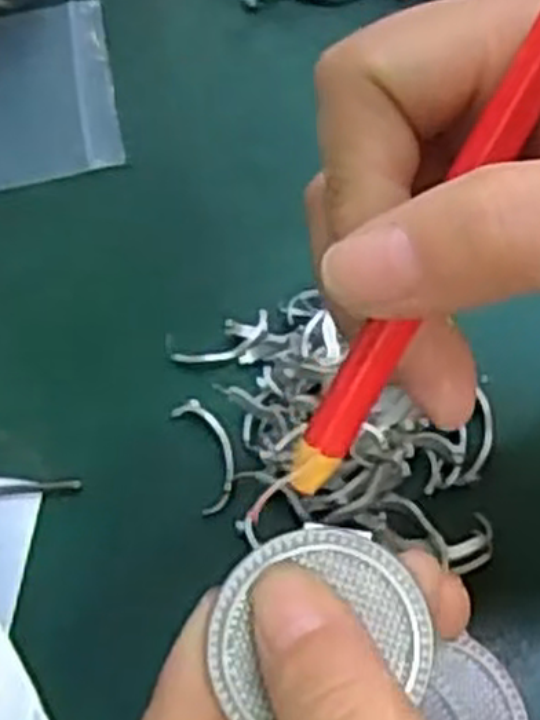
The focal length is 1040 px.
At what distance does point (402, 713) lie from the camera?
174 millimetres

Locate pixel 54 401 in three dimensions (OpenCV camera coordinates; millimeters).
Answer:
(-65, 12, 327)

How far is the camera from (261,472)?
30.0cm

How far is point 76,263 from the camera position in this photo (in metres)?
0.347

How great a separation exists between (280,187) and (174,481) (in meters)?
0.111

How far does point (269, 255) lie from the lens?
34.2 cm

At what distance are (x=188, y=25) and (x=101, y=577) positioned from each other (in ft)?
0.701

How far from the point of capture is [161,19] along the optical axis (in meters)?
0.400

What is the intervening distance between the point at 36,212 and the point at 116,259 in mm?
38

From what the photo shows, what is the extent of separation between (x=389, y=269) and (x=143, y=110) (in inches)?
9.15

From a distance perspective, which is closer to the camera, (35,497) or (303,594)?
(303,594)

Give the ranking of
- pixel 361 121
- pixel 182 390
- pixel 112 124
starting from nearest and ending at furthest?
pixel 361 121 < pixel 182 390 < pixel 112 124

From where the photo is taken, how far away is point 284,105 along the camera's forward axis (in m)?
0.376

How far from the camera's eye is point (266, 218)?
35.1 centimetres

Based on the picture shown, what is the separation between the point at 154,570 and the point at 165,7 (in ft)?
0.726

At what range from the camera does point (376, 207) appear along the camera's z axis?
6.96 inches

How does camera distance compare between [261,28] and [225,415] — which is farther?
[261,28]

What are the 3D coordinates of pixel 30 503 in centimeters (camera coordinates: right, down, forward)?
(-6.8, 4.1, 31.1)

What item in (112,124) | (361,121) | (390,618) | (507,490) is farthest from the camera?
(112,124)

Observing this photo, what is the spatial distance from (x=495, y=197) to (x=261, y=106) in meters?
0.231

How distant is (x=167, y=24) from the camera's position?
399mm

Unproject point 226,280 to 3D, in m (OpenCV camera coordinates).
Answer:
(-0.014, -0.026, 0.338)

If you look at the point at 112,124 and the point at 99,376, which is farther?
the point at 112,124
